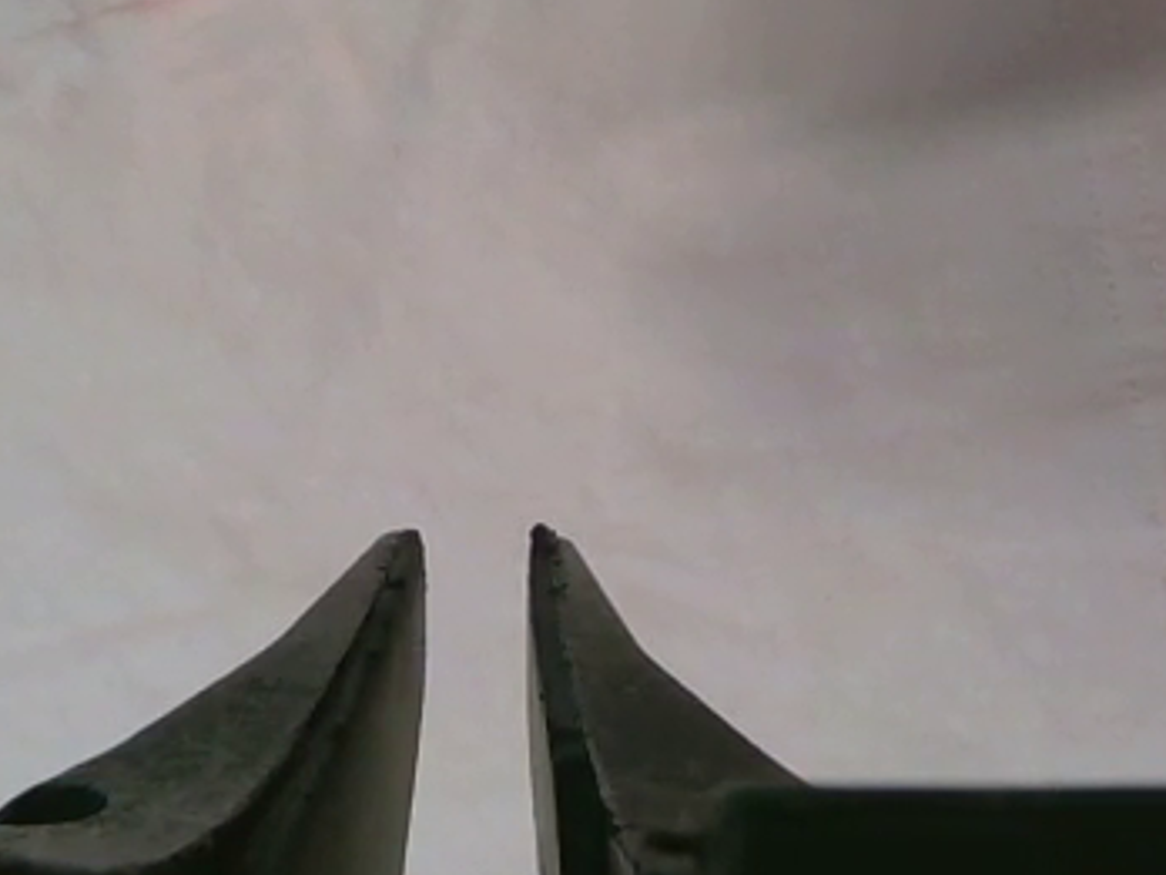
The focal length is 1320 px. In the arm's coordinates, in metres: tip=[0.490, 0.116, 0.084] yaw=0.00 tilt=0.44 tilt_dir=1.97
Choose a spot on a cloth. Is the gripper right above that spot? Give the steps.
Cloth: at (688, 125)
Going straight down, the gripper lands at: (568, 330)
Offset right in the picture ≈ 0.017 m
Offset up in the picture ≈ 0.033 m
Picture right, in the arm's axes = (cos(yaw), sin(yaw)) = (cos(0.00), sin(0.00)) = (1.000, 0.000)
Picture up, in the arm's axes = (-sin(yaw), cos(yaw)) = (0.000, 1.000)
Move = offset right × picture right + offset up × picture up = 0.017 × (1.000, 0.000) + 0.033 × (0.000, 1.000) = (0.017, 0.033) m
New position = tip + move = (0.490, 0.116) + (0.017, 0.033) = (0.507, 0.149) m
Distance to move = √(0.017² + 0.033²) = 0.037 m
Lined up (within 0.02 m)? 0.037 ≥ 0.02, so no
